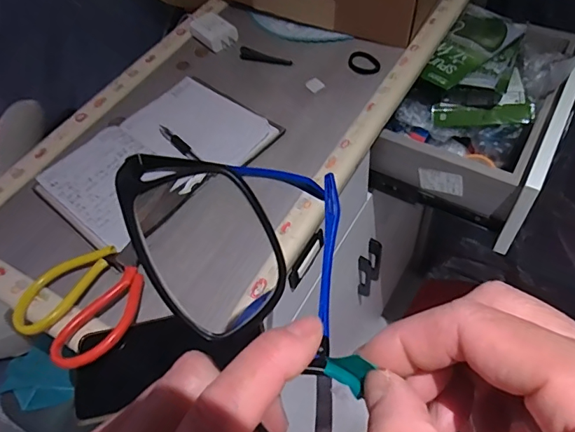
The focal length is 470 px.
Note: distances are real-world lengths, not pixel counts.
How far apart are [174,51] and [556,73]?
55.3 centimetres

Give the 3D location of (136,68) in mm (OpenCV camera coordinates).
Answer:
(-219, -215, 688)

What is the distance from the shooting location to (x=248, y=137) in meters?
0.569

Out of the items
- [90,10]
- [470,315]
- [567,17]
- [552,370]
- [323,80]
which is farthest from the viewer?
[90,10]

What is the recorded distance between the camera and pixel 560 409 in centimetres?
10.8

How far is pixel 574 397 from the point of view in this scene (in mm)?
106

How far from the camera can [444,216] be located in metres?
1.319

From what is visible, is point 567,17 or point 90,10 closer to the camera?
point 567,17

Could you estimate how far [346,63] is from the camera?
2.148 ft

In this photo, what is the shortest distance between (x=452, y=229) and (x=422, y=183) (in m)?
0.739

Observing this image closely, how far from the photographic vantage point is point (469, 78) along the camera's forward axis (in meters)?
0.668

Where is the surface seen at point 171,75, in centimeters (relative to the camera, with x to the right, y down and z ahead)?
(-16.8, -20.4, 68.5)

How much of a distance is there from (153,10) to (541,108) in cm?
83.6

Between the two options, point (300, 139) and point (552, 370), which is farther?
point (300, 139)

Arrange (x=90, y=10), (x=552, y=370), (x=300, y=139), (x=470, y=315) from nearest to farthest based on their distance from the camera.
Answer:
(x=552, y=370), (x=470, y=315), (x=300, y=139), (x=90, y=10)

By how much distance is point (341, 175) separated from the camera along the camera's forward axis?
1.758 feet

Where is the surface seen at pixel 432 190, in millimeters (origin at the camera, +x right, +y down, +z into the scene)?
(207, -37, 655)

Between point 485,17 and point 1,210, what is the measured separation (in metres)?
0.756

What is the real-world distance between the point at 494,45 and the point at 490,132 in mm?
144

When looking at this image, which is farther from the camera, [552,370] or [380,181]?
[380,181]

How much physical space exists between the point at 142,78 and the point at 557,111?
572 mm

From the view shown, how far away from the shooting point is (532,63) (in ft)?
2.339

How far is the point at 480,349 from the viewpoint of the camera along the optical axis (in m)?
0.126
